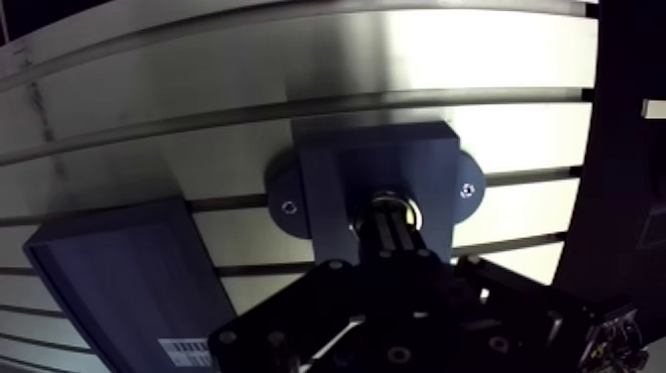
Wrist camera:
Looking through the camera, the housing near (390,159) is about 7 in away.
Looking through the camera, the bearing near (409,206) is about 7 in away.
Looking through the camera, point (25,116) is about 7 in away.
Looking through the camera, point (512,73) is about 7 in away.
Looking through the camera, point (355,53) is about 7 in away.
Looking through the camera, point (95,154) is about 8 in away.
